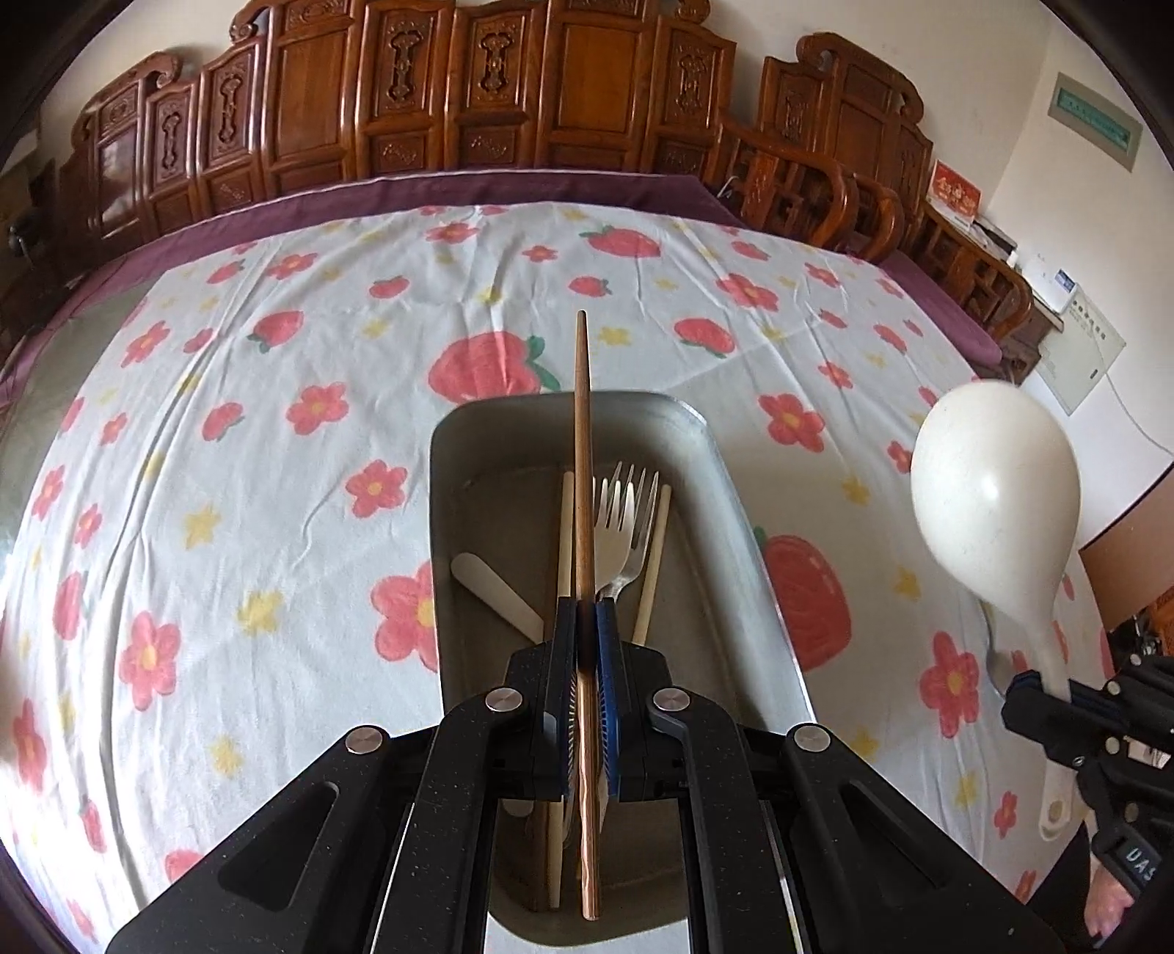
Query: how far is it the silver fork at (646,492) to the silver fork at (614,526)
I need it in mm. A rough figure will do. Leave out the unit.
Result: 29
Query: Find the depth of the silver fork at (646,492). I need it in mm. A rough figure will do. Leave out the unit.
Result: 223
